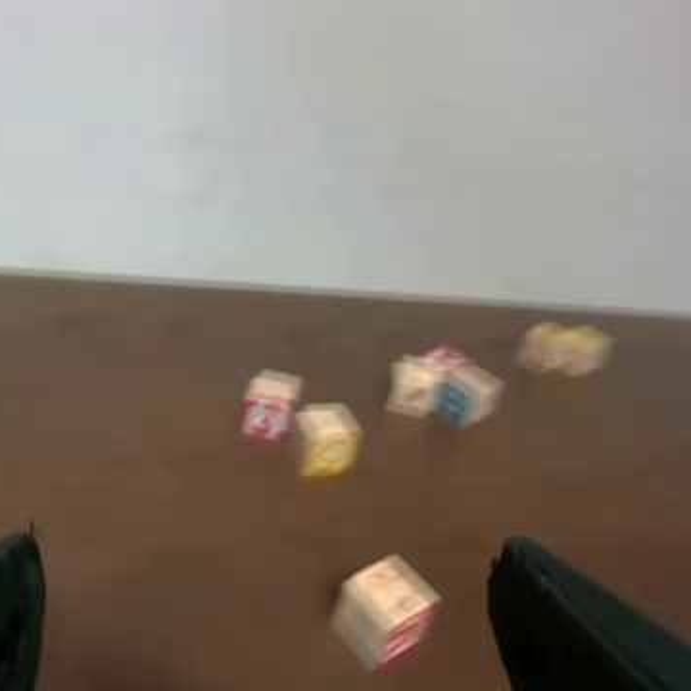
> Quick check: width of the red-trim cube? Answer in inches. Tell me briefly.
About 1.8 inches across.
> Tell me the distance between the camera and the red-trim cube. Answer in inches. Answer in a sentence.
The camera is 10.8 inches from the red-trim cube.
